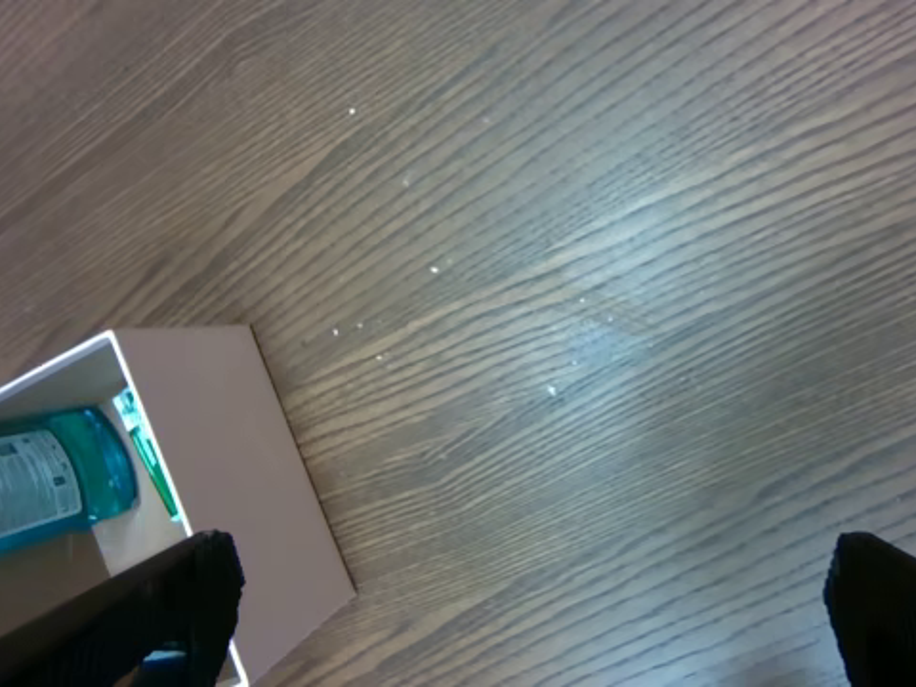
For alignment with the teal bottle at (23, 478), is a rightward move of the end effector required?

No

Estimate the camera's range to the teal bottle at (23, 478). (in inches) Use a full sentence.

From the lens, the teal bottle at (23, 478) is about 14.2 inches away.

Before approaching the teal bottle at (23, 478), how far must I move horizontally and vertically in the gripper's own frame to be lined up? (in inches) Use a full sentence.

It's 11.7 inches to the left and 6.0 inches down in the gripper's frame.

